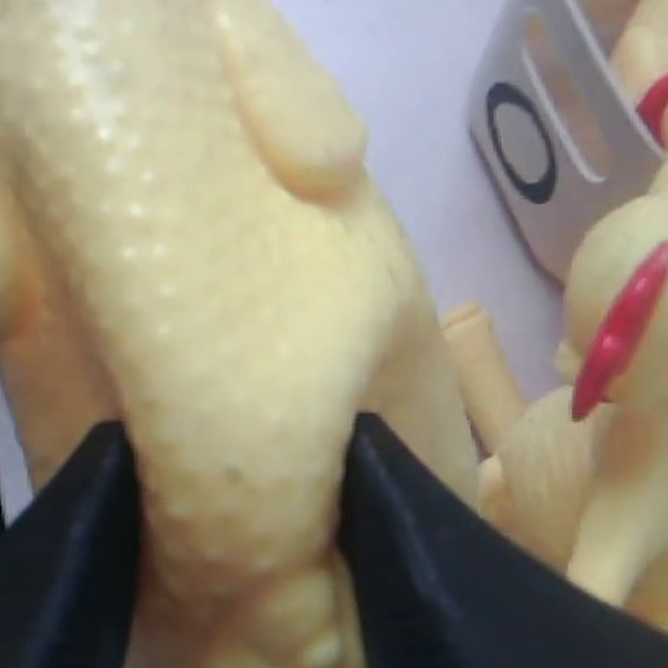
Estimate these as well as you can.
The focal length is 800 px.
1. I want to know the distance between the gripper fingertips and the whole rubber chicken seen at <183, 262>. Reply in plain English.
Right now, the whole rubber chicken seen at <183, 262> is 1.5 inches from the gripper tips.
